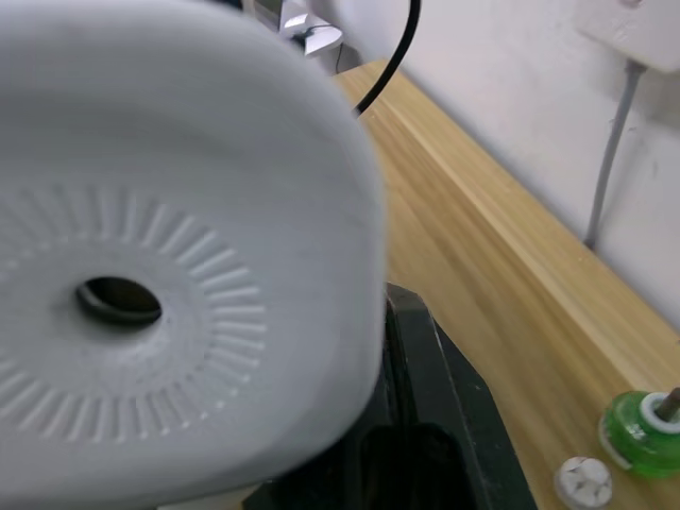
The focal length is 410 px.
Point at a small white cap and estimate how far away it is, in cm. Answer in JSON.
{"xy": [581, 479], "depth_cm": 25.2}
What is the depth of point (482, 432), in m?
0.060
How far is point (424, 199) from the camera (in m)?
0.454
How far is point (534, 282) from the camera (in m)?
0.353
